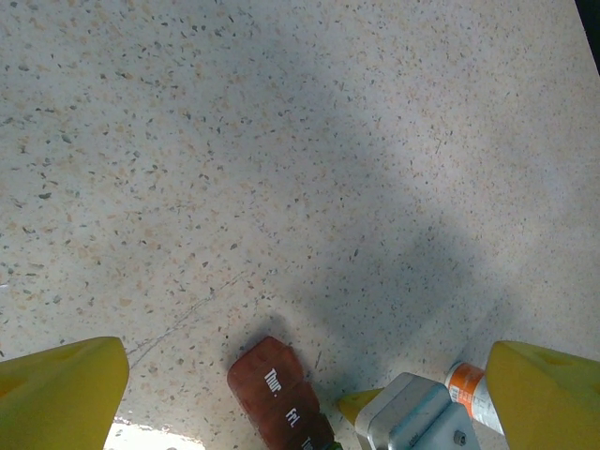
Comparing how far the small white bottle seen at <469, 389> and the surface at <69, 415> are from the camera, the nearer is the surface at <69, 415>.
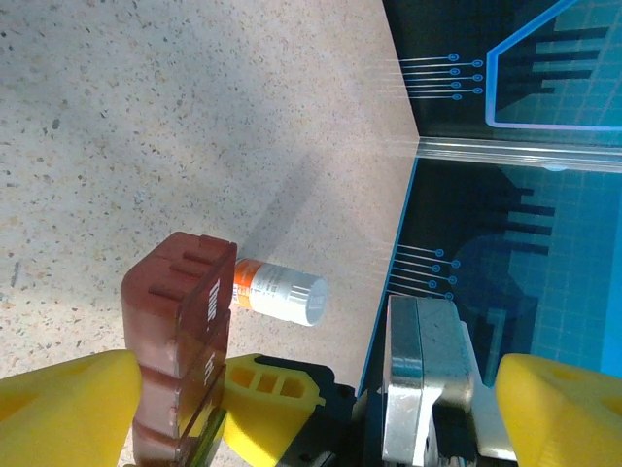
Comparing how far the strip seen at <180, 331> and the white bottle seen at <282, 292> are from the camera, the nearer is the strip.
